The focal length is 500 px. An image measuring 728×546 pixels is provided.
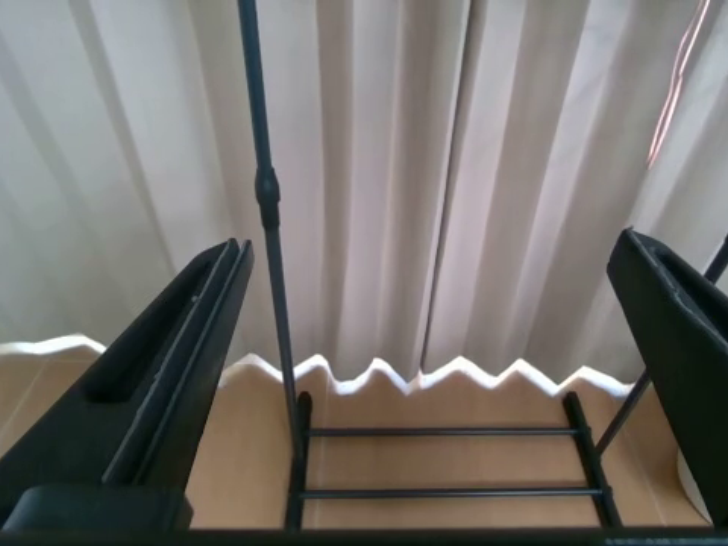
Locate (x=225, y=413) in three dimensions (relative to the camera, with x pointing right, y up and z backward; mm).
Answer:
(-375, -383, -1386)

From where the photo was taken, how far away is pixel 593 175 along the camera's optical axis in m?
1.02

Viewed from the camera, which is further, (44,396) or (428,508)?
(44,396)

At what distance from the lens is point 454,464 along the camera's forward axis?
4.160ft

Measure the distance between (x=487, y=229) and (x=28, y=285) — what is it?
3.699ft

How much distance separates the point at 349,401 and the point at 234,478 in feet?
1.17

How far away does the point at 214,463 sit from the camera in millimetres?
1281

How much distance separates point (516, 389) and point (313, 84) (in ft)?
3.38

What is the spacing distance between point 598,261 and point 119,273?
1.14 meters

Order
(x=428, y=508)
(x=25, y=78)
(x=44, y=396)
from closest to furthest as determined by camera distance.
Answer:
(x=25, y=78) → (x=428, y=508) → (x=44, y=396)

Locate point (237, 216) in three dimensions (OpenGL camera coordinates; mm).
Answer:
(-271, 124, -1101)

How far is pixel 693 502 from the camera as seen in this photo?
3.853 feet

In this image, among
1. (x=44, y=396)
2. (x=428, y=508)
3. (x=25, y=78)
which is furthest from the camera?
(x=44, y=396)

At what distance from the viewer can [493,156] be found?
3.136 feet

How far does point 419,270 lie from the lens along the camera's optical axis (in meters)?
1.13

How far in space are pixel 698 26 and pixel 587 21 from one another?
0.635 ft

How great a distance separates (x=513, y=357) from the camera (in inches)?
55.71

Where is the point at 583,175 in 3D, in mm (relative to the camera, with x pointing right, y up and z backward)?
(465, 208, -1027)

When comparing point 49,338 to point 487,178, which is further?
point 49,338

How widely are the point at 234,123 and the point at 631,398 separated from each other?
0.99 meters

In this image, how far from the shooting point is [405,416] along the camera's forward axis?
4.518 ft

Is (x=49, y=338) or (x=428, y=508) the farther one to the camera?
(x=49, y=338)

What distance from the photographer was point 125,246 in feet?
3.80
